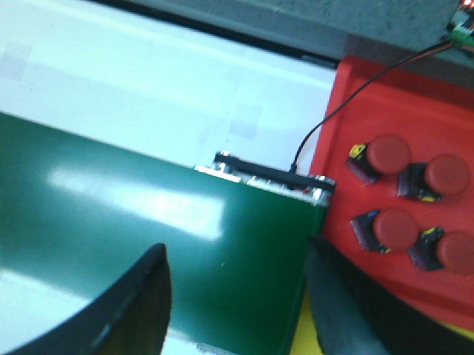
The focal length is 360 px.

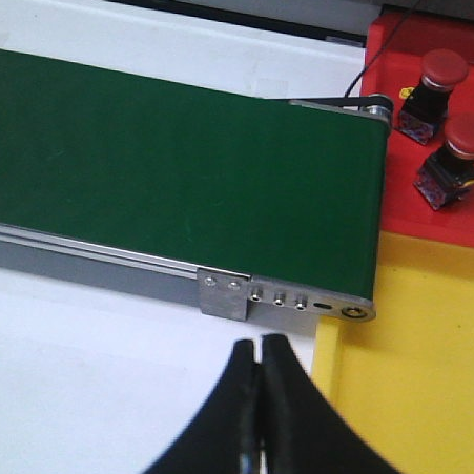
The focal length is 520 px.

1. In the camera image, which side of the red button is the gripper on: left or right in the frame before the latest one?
Left
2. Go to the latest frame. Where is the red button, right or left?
Right
